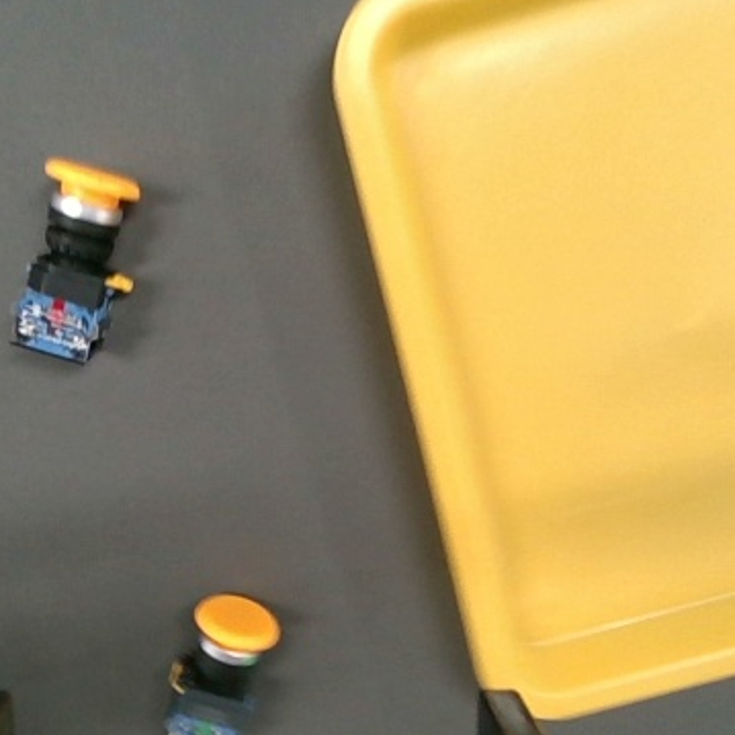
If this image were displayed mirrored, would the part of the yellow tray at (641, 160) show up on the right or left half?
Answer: Left.
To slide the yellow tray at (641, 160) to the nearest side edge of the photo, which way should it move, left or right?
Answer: Right.
